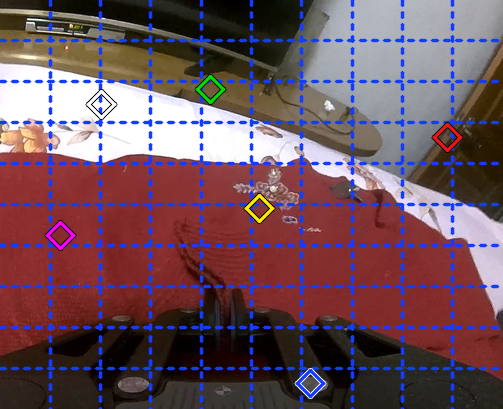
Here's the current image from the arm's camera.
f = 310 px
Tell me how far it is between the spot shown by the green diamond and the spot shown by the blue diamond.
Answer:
roughly 25.7 inches
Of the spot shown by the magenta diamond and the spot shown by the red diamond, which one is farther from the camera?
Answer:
the spot shown by the red diamond
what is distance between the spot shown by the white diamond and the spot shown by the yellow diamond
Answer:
roughly 6.9 inches
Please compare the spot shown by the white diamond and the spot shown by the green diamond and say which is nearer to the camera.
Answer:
the spot shown by the white diamond
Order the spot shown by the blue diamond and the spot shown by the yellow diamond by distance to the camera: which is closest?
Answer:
the spot shown by the blue diamond
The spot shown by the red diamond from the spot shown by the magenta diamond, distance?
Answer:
roughly 60.5 inches
